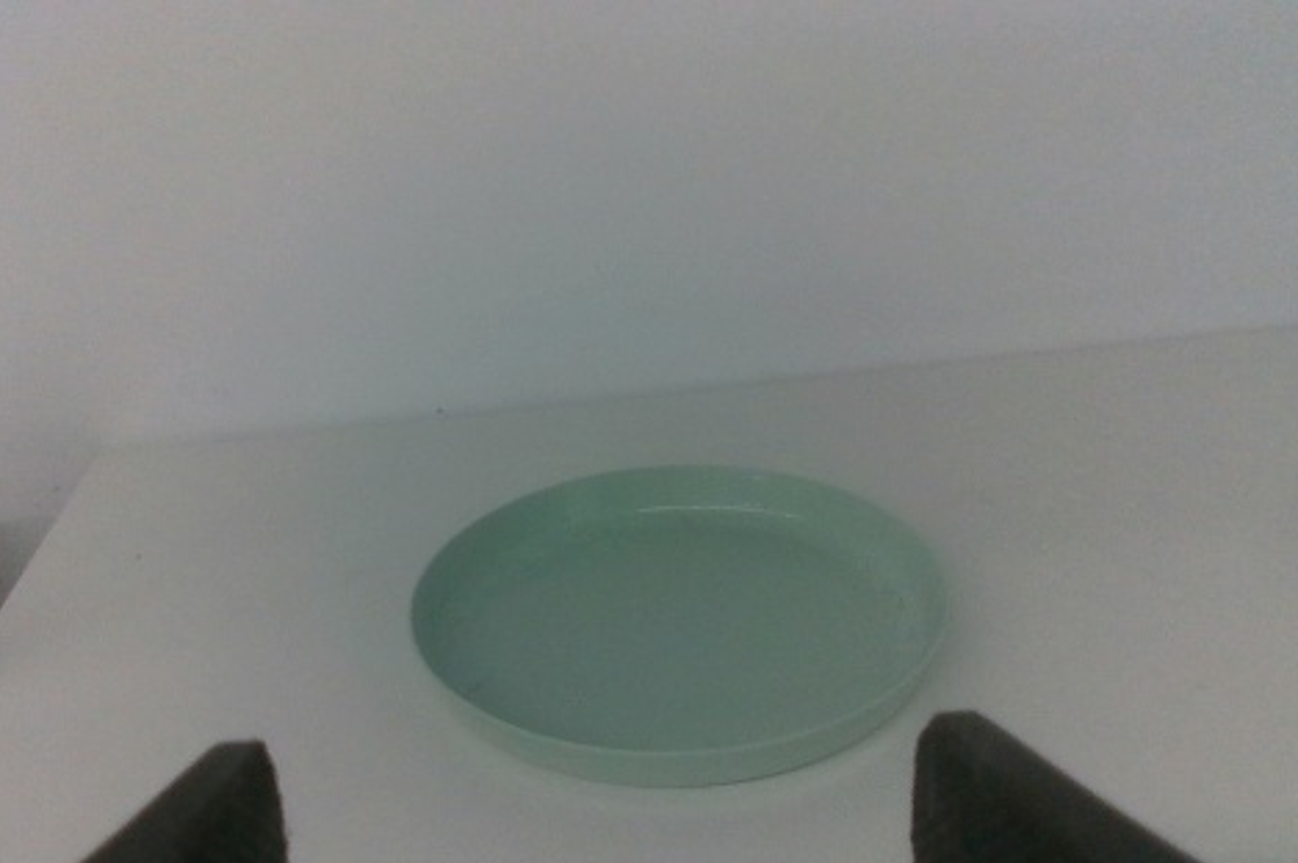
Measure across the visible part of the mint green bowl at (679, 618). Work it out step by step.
Actual size ~ 18.5 cm
Edge pixels: (413, 626), (939, 626)
Apparent size = 939 - 413 = 526 px
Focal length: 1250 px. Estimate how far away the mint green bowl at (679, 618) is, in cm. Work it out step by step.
Depth = focal length * actual size / apparent size = 1250 * 18.5 / 526 = 44.0 cm
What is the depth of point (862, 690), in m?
0.412
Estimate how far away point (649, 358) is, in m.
0.657
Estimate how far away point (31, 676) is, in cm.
47.3
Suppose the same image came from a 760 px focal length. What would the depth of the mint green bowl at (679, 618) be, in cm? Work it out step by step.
Depth = focal length * actual size / apparent size = 760 * 18.5 / 526 = 26.7 cm
